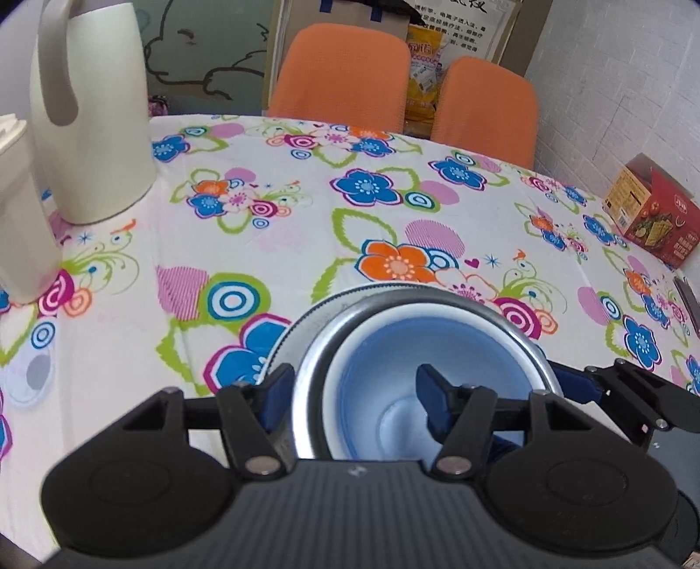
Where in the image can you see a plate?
[306,324]

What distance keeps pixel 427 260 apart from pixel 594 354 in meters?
0.197

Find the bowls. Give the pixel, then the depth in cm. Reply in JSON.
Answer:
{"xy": [386, 372], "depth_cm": 14.4}

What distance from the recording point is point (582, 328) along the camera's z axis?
0.918 ft

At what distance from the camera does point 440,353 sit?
0.156 metres

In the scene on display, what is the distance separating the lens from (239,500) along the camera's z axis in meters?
0.048

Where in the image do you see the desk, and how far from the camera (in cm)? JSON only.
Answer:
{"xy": [306, 228], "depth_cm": 28.6}

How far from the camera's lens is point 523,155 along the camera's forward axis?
900mm

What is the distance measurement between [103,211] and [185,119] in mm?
256

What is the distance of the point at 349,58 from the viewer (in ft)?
2.316

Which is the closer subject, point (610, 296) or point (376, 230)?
point (376, 230)

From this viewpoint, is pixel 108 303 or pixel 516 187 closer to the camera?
pixel 108 303

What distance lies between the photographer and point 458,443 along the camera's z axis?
0.067 m

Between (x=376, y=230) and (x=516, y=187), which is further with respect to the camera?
(x=516, y=187)

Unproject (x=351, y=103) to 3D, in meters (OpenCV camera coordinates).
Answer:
(-0.027, -0.503, 0.771)

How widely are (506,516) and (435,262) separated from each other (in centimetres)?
26.1

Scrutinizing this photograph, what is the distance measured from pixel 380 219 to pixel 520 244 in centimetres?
17.2

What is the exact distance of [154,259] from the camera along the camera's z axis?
0.227 meters

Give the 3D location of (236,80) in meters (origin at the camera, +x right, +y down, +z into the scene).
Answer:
(-0.547, -0.918, 1.133)

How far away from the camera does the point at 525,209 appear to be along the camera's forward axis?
0.414 metres
